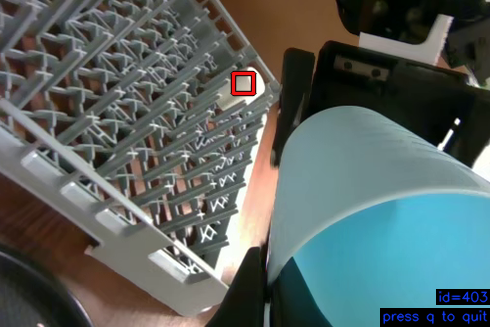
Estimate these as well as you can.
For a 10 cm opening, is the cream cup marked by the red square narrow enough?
Yes
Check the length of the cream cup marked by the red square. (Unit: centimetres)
Approximately 10.0 cm
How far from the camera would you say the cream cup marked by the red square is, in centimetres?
Approximately 60.0 cm
